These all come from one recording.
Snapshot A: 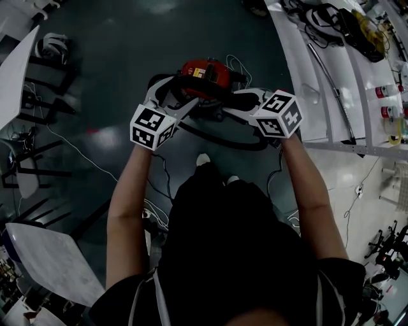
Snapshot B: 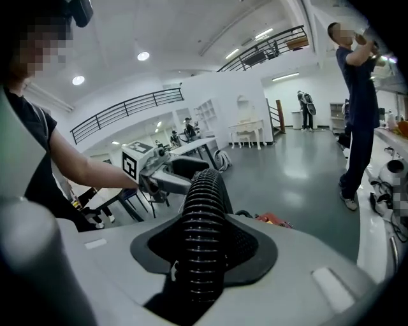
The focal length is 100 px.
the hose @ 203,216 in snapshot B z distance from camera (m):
0.07
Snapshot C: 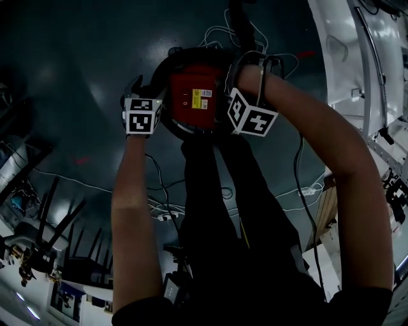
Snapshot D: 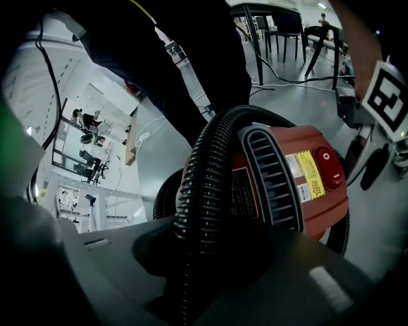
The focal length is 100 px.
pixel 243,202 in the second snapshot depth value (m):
1.12
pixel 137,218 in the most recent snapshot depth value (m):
0.91
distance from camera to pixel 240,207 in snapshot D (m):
0.10
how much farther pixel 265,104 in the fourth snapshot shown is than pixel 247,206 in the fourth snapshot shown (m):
0.50
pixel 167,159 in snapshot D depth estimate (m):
0.82
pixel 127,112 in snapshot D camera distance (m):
2.71
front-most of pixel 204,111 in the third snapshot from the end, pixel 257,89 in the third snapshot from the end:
pixel 257,89 in the third snapshot from the end
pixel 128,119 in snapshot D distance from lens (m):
2.48
